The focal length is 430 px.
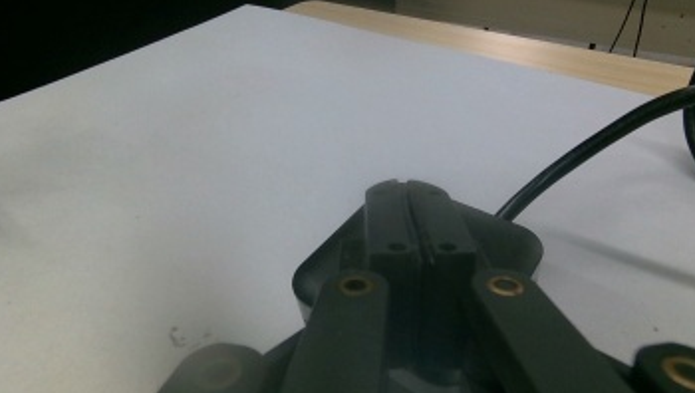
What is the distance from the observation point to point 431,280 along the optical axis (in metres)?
0.08

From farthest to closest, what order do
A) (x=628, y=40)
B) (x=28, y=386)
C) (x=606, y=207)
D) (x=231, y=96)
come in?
(x=628, y=40) > (x=231, y=96) > (x=606, y=207) > (x=28, y=386)

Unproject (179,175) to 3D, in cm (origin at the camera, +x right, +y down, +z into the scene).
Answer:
(-10.7, -1.3, 27.9)

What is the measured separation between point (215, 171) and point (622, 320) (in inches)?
9.10

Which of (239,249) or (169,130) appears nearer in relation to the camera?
(239,249)

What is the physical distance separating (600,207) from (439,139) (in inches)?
3.92

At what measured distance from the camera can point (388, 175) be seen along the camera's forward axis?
249 millimetres

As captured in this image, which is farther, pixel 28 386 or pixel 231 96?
pixel 231 96

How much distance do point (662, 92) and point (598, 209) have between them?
160 millimetres

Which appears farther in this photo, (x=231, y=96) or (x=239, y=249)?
(x=231, y=96)

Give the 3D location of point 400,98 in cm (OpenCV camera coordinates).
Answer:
(3.9, -7.2, 31.3)

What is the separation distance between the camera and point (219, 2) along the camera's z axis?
846 mm

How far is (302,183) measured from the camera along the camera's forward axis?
0.26 meters

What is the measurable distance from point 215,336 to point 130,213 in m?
0.11

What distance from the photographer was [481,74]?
0.32 meters

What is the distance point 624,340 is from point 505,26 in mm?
1385

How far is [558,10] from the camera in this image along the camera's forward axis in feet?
4.02

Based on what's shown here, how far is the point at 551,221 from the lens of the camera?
0.21 metres

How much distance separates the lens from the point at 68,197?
27.7 centimetres

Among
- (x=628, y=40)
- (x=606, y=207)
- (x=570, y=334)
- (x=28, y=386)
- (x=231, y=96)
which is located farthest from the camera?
(x=628, y=40)

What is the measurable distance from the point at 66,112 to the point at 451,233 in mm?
394

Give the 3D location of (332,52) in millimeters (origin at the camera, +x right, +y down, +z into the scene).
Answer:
(-13, -131, 392)

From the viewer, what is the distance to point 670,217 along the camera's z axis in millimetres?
197
